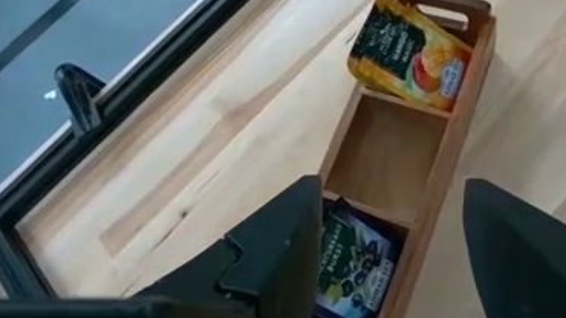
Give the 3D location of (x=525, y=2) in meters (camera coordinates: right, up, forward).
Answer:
(0.196, 0.127, 0.370)

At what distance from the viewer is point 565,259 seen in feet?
0.215

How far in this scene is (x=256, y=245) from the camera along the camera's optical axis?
0.245ft

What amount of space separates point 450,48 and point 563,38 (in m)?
0.094

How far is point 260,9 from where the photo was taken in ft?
1.500

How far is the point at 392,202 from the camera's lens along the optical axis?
35.6cm

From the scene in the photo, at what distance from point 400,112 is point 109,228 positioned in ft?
0.841

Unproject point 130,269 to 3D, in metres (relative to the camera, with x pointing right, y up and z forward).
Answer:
(-0.117, -0.086, 0.418)

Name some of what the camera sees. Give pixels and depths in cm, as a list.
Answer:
- wooden tray [387,156]: 36.7 cm

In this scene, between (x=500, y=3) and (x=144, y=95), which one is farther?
(x=144, y=95)

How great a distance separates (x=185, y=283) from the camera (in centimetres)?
6.6

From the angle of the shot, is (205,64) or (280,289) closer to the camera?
(280,289)

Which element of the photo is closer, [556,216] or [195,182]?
[556,216]

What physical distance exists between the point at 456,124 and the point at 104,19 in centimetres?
174.2

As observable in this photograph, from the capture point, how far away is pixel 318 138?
0.397 metres

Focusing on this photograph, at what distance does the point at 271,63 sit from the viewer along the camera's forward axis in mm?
435

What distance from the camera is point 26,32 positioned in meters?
1.926

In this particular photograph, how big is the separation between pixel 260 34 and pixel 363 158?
0.516 feet
